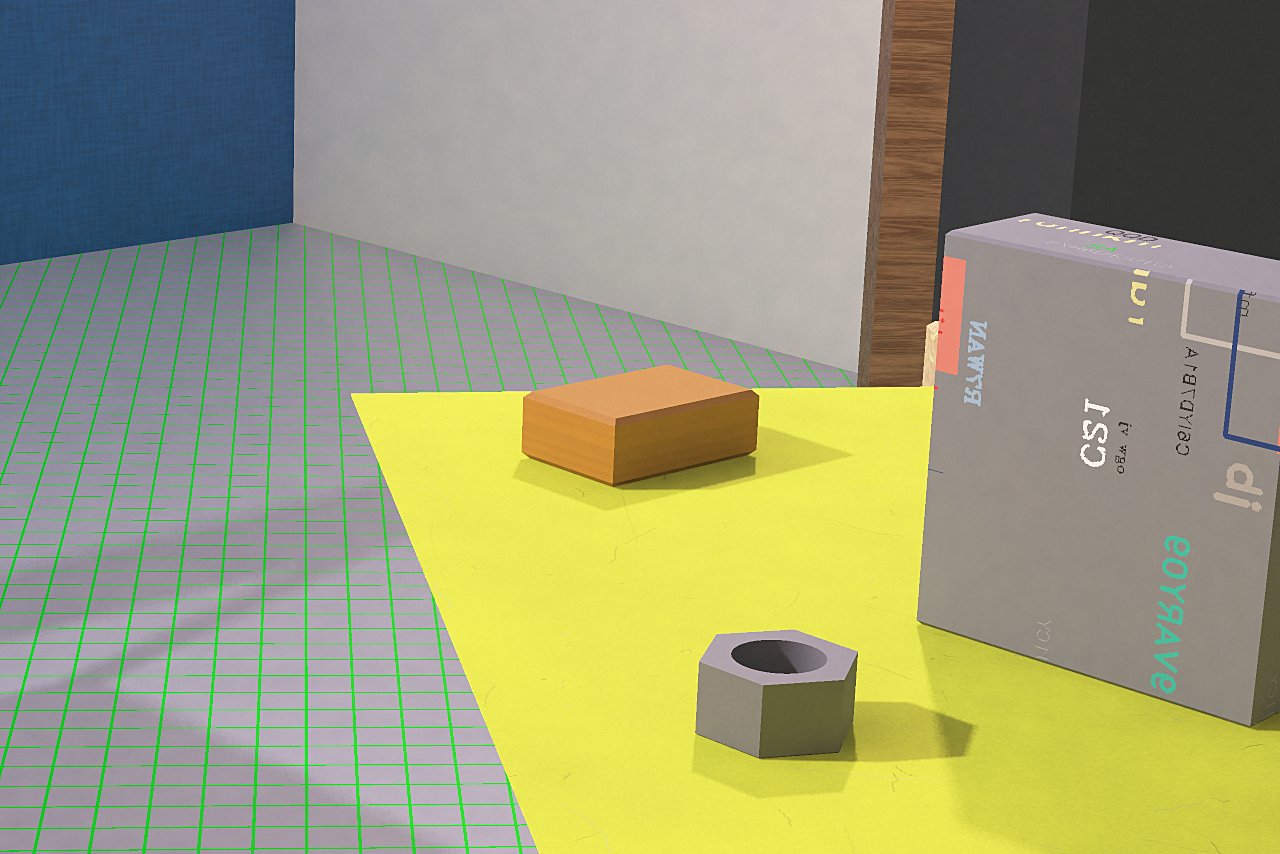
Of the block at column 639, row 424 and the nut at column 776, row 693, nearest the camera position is the nut.
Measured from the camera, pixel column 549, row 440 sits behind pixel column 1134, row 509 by 0.130 metres.
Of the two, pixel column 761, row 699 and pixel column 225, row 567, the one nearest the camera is pixel column 761, row 699.
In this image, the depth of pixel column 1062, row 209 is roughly 1.807 metres.
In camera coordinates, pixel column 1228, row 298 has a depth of 0.486 metres.
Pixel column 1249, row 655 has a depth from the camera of 0.496 metres.
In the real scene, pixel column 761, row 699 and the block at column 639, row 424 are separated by 0.161 metres, point to point.
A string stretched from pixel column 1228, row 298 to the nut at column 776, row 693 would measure 0.106 metres.
